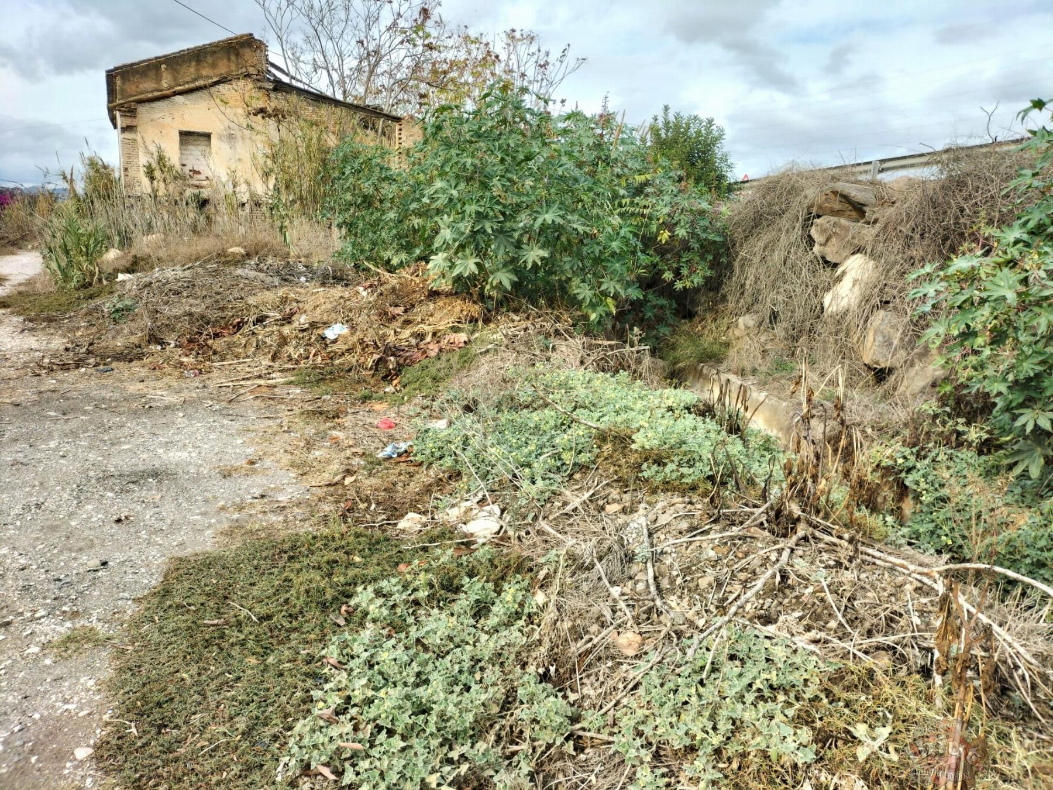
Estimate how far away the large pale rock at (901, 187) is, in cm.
657.8
